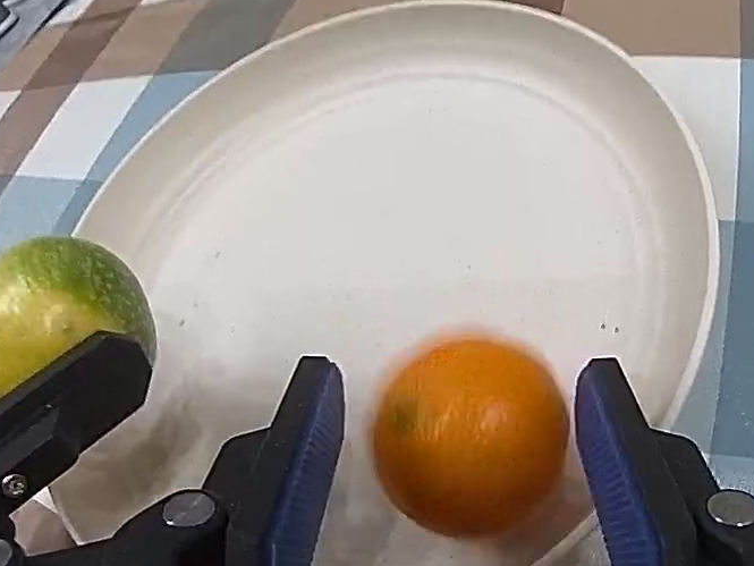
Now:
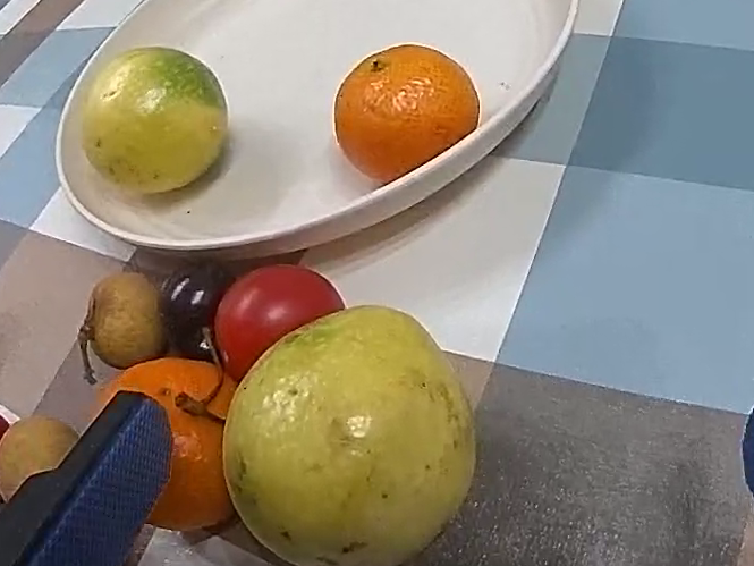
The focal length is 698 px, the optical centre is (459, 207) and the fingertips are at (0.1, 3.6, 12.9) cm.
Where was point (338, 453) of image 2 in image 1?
out of view
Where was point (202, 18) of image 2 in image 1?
[181, 195]
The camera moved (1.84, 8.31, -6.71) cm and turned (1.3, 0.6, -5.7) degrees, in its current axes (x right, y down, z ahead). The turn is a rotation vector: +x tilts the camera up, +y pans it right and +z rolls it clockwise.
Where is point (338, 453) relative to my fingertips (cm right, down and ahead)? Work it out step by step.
In image 1: out of view, so can't triangulate
Estimated depth ≈ 12.0 cm
Right of the camera ≈ -2.2 cm
Down from the camera ≈ 4.5 cm
Offset = (right, down, depth) - fingertips = (-2.2, 4.5, 12.0) - (0.1, 3.6, 12.9) = (-2.3, 0.9, -0.9) cm
Would the fingertips close on that exact spot? maybe
